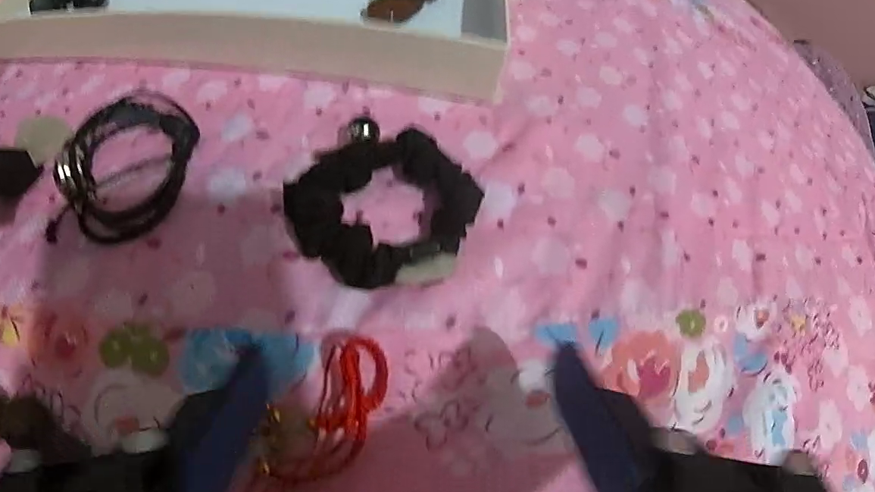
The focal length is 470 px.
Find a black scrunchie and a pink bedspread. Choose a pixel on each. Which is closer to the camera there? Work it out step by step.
Black scrunchie: at (366, 263), depth ≈ 14.3 cm
Pink bedspread: at (685, 212), depth ≈ 18.1 cm
Comparison: 14.3 < 18.1
Closer: black scrunchie
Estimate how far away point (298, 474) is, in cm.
11.1
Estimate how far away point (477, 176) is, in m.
0.182
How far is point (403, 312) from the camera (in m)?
0.145
